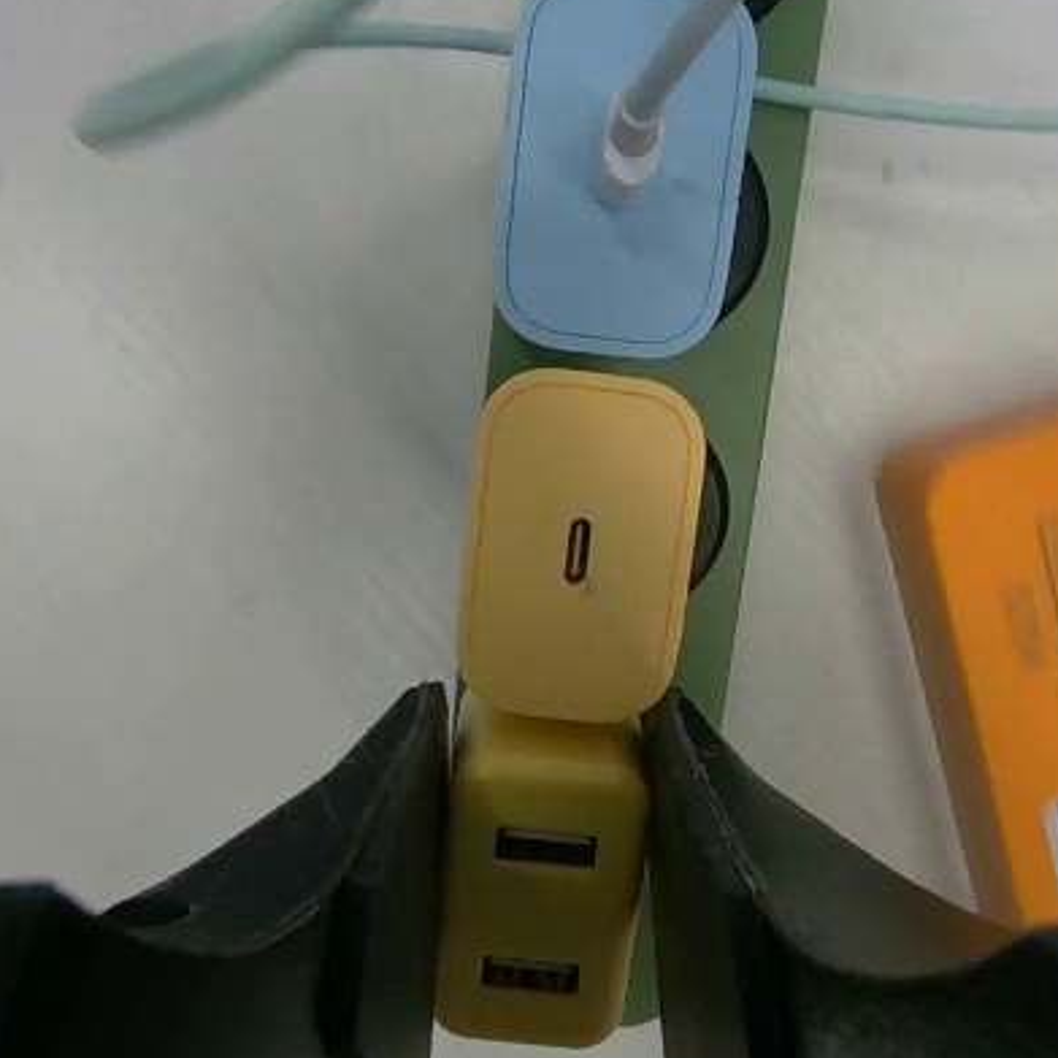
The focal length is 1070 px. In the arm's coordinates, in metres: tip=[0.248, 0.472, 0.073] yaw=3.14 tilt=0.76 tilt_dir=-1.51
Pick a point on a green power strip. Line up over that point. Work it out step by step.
Green power strip: pixel (726, 377)
Spot straight below the gripper: (547, 713)
Offset right in the image ~ 0.026 m
Offset up in the image ~ 0.047 m
Image right, in the arm's axes = (cos(yaw), sin(yaw)) = (cos(3.14), sin(3.14)) = (-1.000, 0.002)
Image up, in the arm's axes = (-sin(yaw), cos(yaw)) = (-0.002, -1.000)
Move = offset right * image right + offset up * image up = 0.026 * (-1.000, 0.002) + 0.047 * (-0.002, -1.000) = (-0.026, -0.047) m
New position = tip + move = (0.248, 0.472) + (-0.026, -0.047) = (0.222, 0.425) m
Distance to move = sqrt((-0.026)**2 + (-0.047)**2) = 0.054 m
Already lined up (within 0.02 m)? 0.054 >= 0.02, so no
